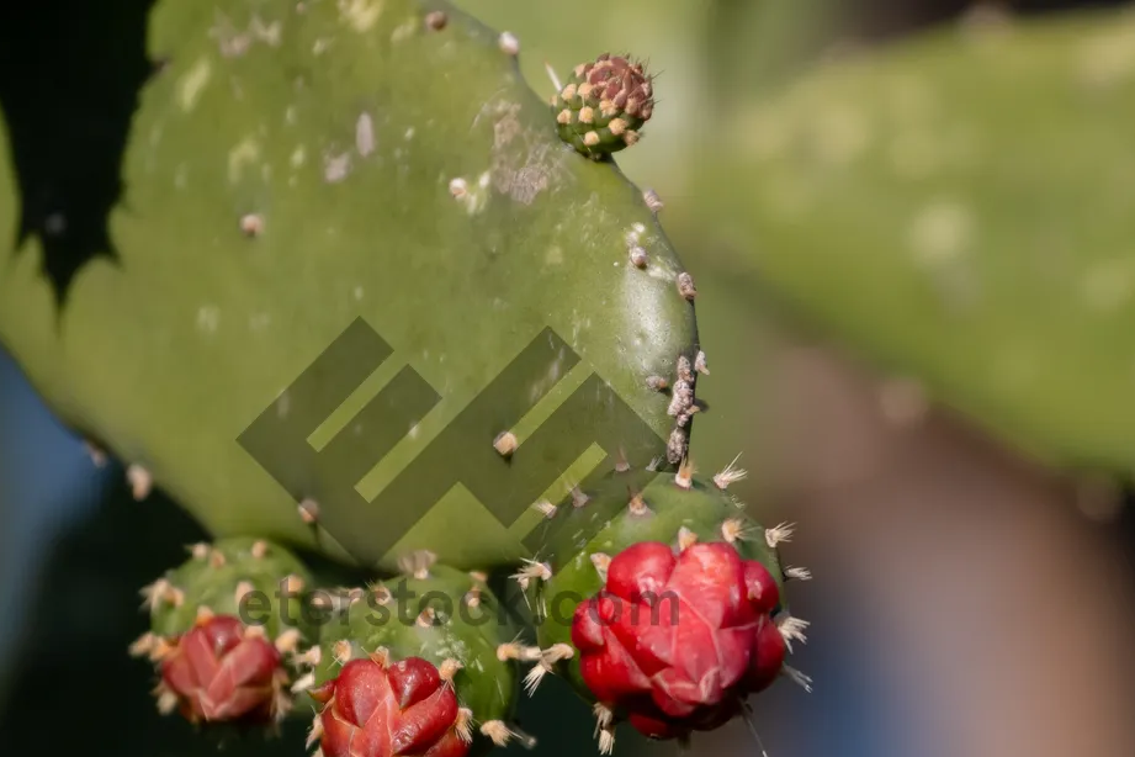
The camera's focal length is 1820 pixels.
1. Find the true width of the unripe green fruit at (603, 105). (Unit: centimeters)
About 1.3 centimeters.
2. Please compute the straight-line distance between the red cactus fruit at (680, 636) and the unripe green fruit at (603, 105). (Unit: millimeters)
About 80 millimeters.
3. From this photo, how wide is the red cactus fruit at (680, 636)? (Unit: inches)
About 1.1 inches.
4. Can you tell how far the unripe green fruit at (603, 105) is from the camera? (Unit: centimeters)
About 26.4 centimeters.
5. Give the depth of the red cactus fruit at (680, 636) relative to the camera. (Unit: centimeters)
About 23.8 centimeters.
